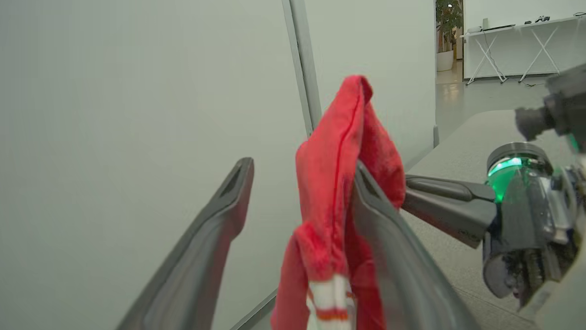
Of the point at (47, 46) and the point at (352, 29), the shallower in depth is the point at (47, 46).
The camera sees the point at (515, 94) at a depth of 2.65 m.
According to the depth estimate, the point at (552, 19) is 2.48 m from the camera.
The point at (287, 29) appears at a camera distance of 0.63 m.
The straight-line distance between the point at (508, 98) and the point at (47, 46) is 3.67 m.
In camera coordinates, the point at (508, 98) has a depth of 2.60 m.
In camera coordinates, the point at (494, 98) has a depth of 2.71 m.
